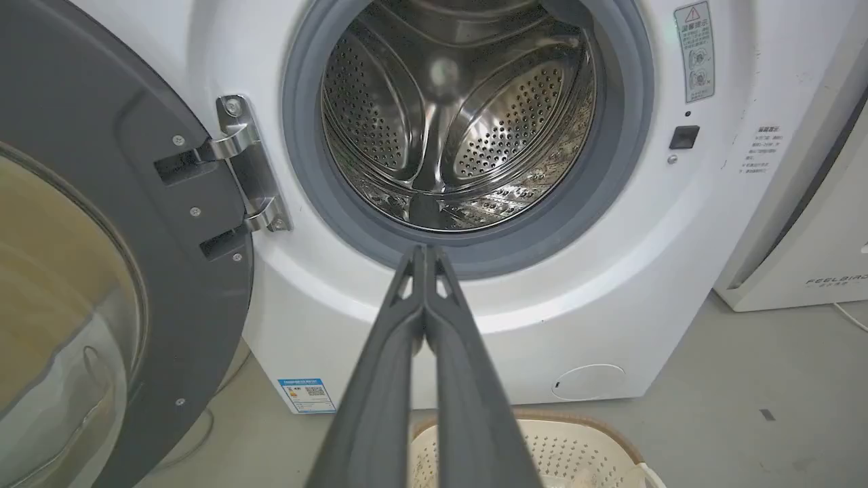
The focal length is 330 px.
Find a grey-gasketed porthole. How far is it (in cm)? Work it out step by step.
Location: (610, 169)
Endpoints: (285, 139), (645, 139)
Apparent size = 645 - 285 = 360 px
Physical size ≈ 33.8 cm
Distance = focal length × physical size / apparent size = 330 × 33.8 / 360 = 31.0 cm
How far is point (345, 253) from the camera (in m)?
0.391
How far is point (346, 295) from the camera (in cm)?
42.4
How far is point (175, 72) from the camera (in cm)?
25.5
